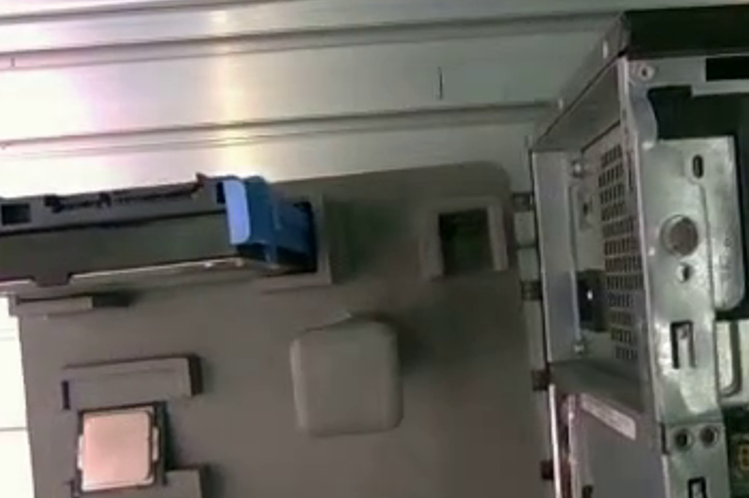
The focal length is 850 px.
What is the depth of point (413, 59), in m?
0.38
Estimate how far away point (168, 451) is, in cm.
36.4
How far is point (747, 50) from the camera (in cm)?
21.4
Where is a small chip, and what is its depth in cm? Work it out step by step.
Pixel: (123, 449)
Opposite edges: (79, 452), (158, 446)
Size in the image = √((158 - 79)² + (452 - 446)²) = 79 px
Actual size ≈ 3.3 cm
Depth = focal length × actual size / size in the image = 850 × 3.3 / 79 = 35.5 cm
